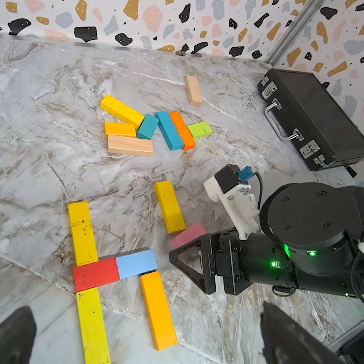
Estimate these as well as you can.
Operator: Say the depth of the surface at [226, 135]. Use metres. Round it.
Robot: 0.58 metres
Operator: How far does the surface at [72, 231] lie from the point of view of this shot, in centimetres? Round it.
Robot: 31 centimetres
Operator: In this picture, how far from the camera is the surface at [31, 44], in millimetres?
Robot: 461 millimetres
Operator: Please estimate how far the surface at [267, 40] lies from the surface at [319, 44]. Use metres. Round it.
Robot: 0.15 metres
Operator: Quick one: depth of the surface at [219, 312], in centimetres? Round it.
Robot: 37 centimetres
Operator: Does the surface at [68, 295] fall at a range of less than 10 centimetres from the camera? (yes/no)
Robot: No
